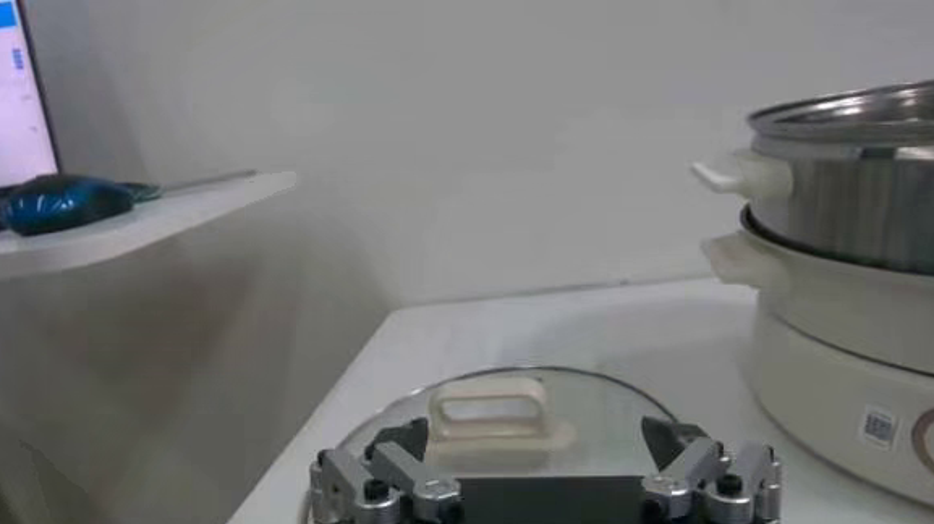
Range to the handle at pixel (747, 266)? Answer in centimetres. Number only. Answer: 34.3
To grasp the handle at pixel (747, 266), what opening width is needed? Answer in centimetres. Number only. Answer: 2.9
